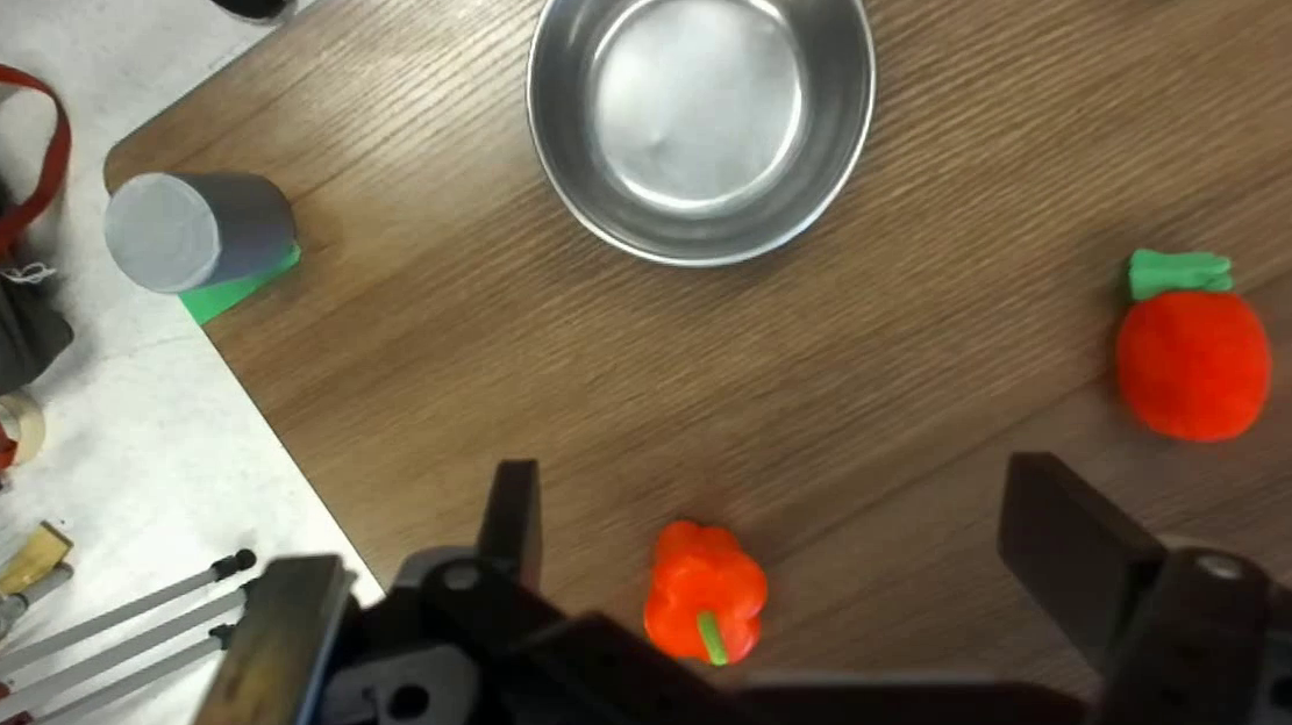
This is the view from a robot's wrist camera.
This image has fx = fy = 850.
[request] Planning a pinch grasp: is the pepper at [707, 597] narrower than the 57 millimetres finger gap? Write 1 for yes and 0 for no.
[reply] 1
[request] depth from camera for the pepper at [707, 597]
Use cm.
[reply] Roughly 33.7 centimetres.
